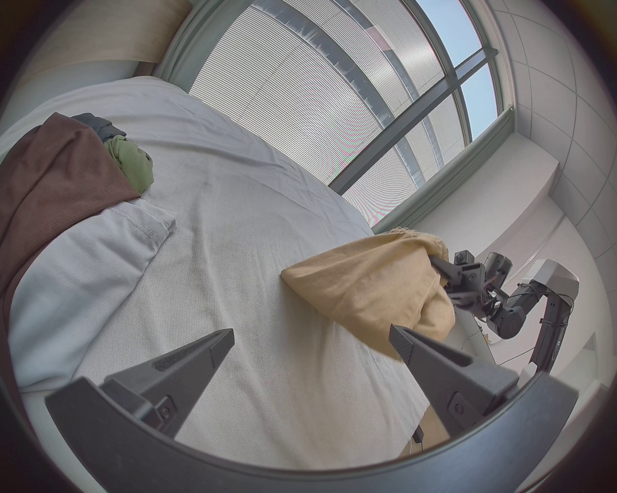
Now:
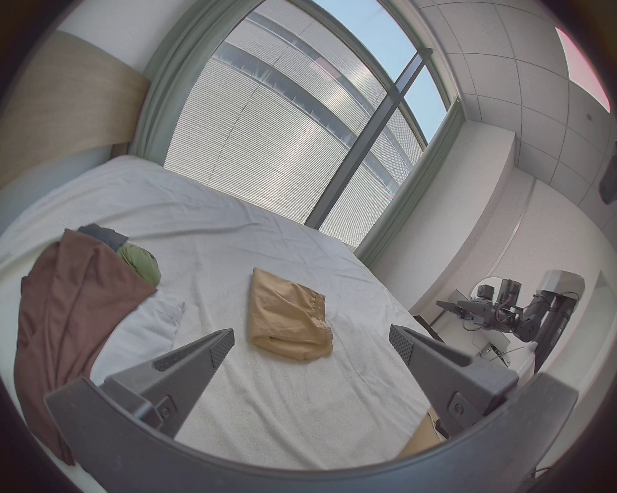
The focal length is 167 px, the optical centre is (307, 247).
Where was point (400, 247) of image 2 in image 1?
hidden
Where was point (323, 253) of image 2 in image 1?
[345, 218]
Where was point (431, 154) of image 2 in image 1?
[471, 154]
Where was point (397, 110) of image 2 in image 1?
[449, 97]
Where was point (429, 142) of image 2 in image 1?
[473, 141]
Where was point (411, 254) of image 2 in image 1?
hidden
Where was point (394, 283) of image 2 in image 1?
hidden
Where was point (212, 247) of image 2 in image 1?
[229, 172]
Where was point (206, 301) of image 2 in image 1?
[207, 228]
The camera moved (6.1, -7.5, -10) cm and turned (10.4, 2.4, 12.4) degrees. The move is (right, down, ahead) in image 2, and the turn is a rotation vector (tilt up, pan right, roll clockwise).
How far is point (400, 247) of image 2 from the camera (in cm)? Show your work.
In image 1: hidden, so can't triangulate
Depth ≈ 196.2 cm
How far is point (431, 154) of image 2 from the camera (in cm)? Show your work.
In image 1: (471, 154)
Lens distortion: too large to triangulate
Depth ≈ 157.8 cm
